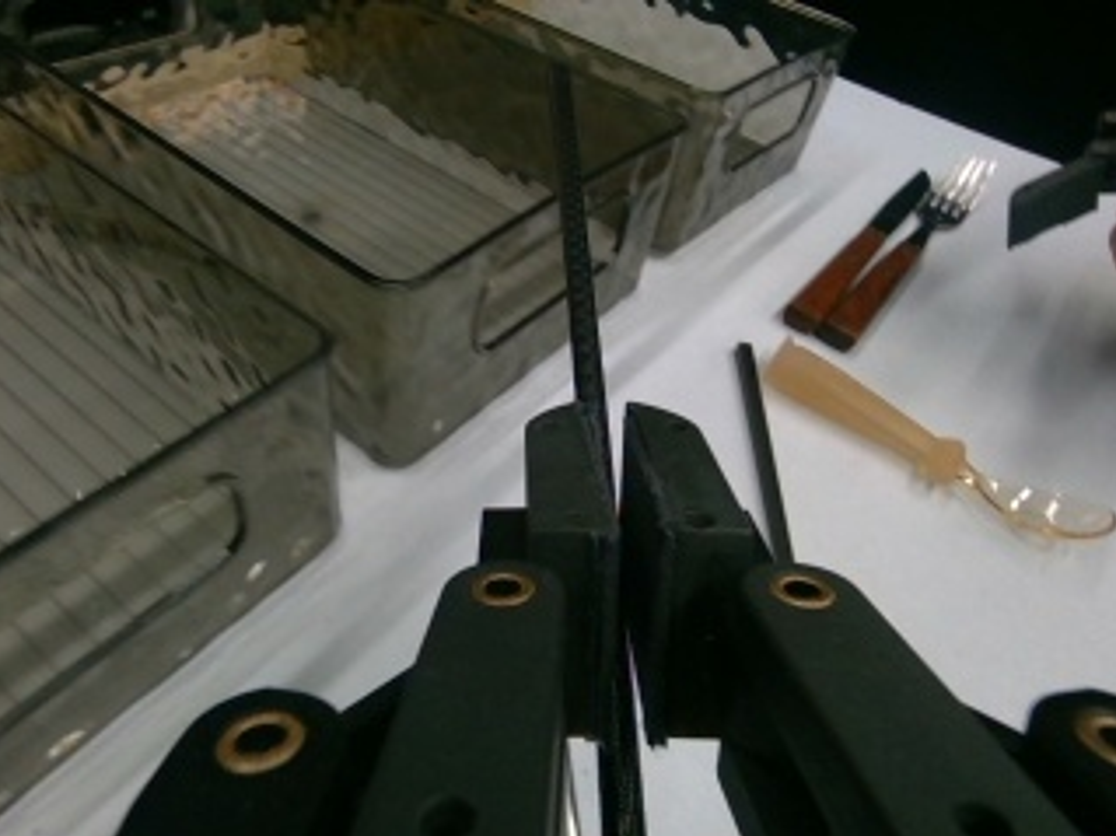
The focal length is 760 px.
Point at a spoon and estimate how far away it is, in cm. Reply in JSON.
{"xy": [1040, 512], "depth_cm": 27.5}
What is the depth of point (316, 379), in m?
0.176
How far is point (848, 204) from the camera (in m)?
0.410
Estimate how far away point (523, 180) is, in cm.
35.6
